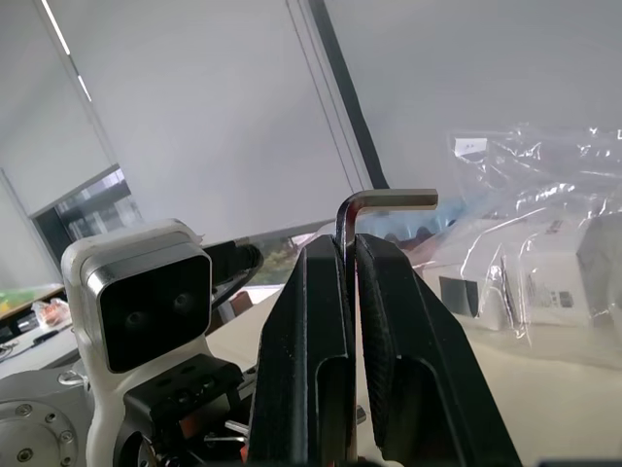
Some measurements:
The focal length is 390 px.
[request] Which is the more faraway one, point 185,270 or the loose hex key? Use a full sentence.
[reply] Measured from the camera, the farther of point 185,270 and the loose hex key is point 185,270.
